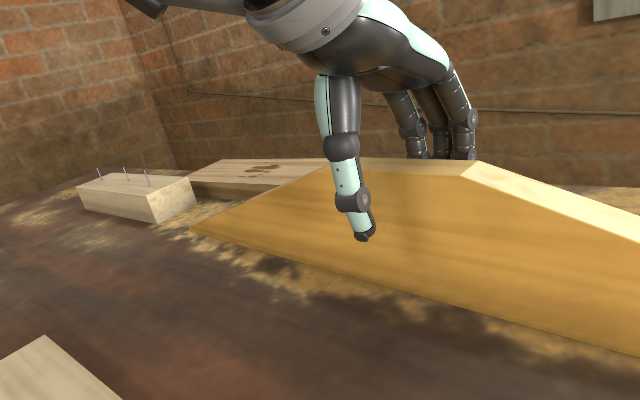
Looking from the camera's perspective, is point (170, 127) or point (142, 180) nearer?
point (142, 180)

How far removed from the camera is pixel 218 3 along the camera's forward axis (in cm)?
21.7

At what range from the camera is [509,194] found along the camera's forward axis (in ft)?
0.772

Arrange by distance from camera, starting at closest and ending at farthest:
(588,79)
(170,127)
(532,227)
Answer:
1. (532,227)
2. (588,79)
3. (170,127)

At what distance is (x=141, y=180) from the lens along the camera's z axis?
68.4cm

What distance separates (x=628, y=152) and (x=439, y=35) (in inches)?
20.27

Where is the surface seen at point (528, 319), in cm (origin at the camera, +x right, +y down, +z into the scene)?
(12.6, 7.2, 26.0)

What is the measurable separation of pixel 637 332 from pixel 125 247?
527mm

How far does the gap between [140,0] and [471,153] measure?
0.749ft

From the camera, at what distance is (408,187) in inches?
11.04

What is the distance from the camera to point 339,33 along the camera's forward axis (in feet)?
0.659

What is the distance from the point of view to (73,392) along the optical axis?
0.269 metres

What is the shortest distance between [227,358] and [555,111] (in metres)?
0.981

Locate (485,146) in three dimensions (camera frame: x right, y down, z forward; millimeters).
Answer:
(442, -143, 1151)

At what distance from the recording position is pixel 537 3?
0.943 metres

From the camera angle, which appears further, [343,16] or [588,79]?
[588,79]

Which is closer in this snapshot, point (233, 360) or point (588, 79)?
point (233, 360)

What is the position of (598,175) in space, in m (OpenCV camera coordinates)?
(0.652, -0.057, 1.007)

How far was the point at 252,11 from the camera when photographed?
0.198m

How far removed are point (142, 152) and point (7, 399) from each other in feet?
6.464

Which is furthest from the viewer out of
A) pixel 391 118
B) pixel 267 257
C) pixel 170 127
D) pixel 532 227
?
pixel 170 127

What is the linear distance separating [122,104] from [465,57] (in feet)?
5.212

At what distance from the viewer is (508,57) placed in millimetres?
1025
